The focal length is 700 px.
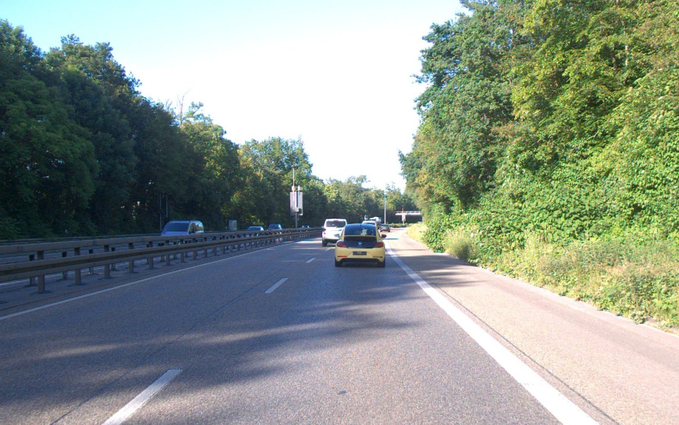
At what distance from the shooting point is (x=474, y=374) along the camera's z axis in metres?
7.18

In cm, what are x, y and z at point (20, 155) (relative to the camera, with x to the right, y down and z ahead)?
(-1870, -316, 4152)

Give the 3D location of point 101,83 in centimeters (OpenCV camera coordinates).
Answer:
(-1975, -1018, 5857)

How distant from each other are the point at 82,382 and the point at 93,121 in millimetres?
50682

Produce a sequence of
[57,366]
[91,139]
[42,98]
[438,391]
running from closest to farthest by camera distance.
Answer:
[438,391] < [57,366] < [42,98] < [91,139]

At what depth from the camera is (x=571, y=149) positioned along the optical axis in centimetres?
2699

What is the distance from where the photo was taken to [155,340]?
8.95m

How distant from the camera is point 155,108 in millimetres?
66027

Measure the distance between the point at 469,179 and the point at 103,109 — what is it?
28465 mm

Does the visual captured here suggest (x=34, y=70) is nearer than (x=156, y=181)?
Yes

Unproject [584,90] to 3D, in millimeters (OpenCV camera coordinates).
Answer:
(8835, -4184, 24865)

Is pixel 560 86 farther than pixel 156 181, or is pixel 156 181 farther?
pixel 156 181

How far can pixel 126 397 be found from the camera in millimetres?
6142

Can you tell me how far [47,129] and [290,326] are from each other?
127 ft

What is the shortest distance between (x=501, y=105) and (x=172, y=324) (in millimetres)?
37891

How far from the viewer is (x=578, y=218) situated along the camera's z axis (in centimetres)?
2242

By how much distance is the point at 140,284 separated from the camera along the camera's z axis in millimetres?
16724

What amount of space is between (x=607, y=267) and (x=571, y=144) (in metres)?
13.2

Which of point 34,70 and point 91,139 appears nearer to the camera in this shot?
point 34,70

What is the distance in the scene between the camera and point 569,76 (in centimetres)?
2489

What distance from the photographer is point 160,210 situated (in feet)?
245

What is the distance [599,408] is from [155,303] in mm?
9167

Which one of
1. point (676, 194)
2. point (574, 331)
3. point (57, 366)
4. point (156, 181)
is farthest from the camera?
point (156, 181)
